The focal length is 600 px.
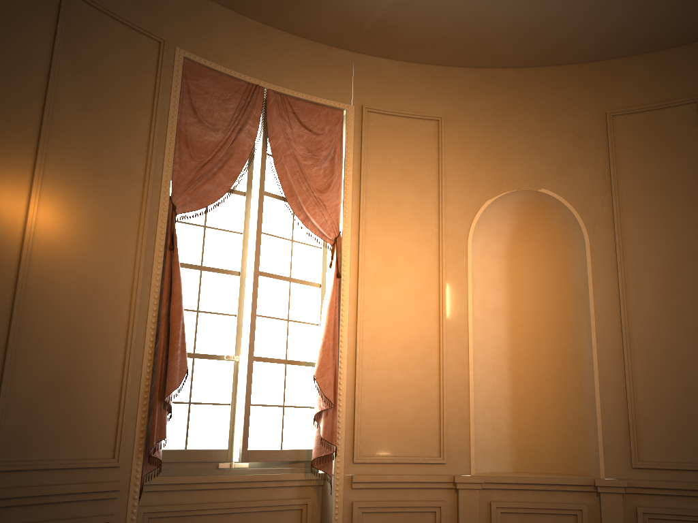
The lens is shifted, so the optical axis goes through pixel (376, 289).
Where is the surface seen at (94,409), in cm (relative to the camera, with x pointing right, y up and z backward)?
(-161, -69, -345)

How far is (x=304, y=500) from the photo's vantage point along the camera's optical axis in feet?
14.3

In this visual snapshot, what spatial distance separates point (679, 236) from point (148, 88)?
3949 millimetres

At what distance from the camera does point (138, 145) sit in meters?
3.88

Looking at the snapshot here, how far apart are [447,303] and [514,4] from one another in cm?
227

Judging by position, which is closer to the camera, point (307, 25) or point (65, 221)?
point (65, 221)

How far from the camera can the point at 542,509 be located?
438 centimetres

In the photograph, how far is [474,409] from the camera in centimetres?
469

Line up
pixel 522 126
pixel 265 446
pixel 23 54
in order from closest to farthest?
pixel 23 54 < pixel 265 446 < pixel 522 126

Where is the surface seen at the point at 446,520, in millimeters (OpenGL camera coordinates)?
(500, -1674, -4371)

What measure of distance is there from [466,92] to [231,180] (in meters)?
2.19

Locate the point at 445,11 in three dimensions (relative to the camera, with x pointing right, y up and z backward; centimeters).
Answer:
(51, 208, -453)

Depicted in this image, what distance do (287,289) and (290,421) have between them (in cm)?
97

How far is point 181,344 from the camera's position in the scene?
3.75m

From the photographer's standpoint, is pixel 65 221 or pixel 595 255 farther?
pixel 595 255

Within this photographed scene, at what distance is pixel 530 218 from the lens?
205 inches

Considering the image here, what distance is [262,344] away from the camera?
14.2 feet

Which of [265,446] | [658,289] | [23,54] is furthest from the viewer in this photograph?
[658,289]

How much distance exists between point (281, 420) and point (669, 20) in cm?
416

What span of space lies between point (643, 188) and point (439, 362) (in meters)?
2.11

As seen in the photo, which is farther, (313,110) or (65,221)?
(313,110)

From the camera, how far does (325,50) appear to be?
4.92 meters

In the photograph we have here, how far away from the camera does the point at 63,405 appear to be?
333 centimetres
